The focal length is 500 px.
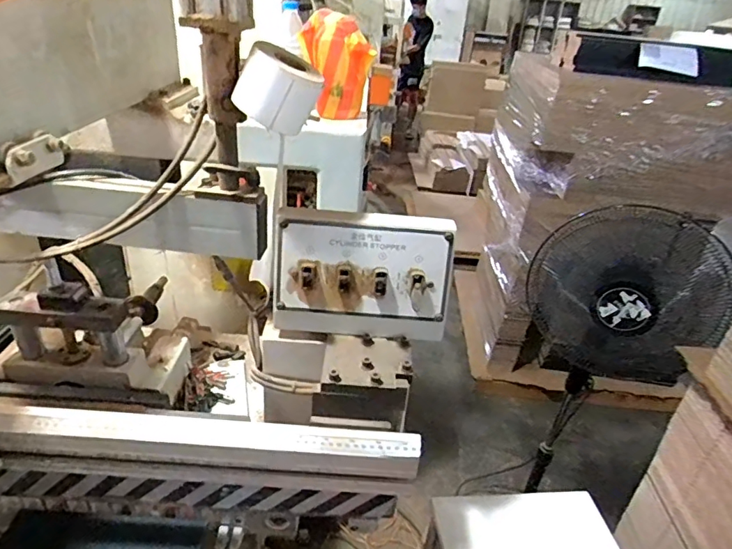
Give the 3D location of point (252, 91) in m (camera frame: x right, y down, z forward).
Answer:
(-0.123, -0.197, 0.535)

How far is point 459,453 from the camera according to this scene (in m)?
2.032

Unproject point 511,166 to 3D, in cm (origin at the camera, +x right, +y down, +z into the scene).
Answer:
(69.5, -51.8, 237.4)

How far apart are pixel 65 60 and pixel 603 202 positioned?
1.885m

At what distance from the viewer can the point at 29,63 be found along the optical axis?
25.73 inches

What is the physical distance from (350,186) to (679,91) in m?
1.463

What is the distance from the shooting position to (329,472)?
0.614m

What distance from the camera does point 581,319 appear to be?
117.7cm

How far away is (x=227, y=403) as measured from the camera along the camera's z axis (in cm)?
104.3

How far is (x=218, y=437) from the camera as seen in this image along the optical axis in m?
0.594

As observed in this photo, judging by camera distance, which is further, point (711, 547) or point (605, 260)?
point (605, 260)

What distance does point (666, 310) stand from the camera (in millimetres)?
1073

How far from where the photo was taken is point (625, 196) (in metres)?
2.006

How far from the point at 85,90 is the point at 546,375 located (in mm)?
2073

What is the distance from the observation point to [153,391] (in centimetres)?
87.2

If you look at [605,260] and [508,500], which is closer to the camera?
[508,500]

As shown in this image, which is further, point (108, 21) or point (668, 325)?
point (668, 325)

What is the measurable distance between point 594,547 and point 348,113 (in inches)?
37.46

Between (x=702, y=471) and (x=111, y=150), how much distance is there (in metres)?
1.355

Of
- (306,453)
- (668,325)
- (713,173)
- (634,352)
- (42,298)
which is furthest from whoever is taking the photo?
(713,173)

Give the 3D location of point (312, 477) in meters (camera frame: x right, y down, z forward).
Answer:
(-0.066, 0.252, 0.616)

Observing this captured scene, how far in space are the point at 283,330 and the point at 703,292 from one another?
35.93 inches

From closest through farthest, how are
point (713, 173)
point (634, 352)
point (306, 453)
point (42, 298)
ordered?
point (306, 453) < point (42, 298) < point (634, 352) < point (713, 173)
